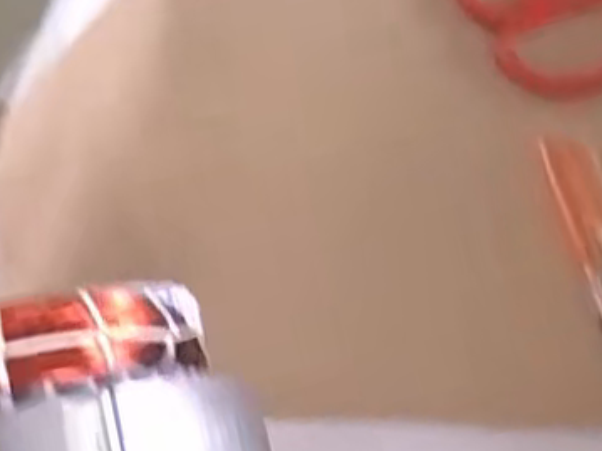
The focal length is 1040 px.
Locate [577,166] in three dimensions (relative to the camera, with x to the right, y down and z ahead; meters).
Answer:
(0.111, -0.024, 0.415)

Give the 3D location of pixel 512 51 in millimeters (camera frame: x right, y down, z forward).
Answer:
(89, -73, 434)

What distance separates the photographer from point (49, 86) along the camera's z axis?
1.327 feet

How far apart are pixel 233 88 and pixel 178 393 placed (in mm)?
177

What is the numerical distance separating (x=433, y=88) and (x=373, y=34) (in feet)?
0.113

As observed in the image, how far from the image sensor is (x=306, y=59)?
0.432 metres

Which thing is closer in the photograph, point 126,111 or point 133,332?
point 133,332

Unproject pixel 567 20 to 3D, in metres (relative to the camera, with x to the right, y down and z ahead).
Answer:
(0.113, -0.087, 0.436)

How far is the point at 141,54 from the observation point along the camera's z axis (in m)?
0.413

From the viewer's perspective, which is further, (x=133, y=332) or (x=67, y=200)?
(x=67, y=200)

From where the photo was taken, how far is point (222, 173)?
0.426 metres

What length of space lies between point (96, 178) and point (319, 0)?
120 millimetres

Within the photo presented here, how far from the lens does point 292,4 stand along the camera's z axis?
43.5cm

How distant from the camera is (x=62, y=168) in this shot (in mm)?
410

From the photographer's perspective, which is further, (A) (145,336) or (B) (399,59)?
(B) (399,59)

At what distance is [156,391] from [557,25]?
0.251 meters

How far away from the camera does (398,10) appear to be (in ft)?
1.438

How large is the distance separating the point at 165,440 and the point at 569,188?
0.212 metres

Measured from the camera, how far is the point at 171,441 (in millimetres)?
278

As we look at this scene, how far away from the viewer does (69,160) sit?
0.411 m

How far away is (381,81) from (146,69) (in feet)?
0.321
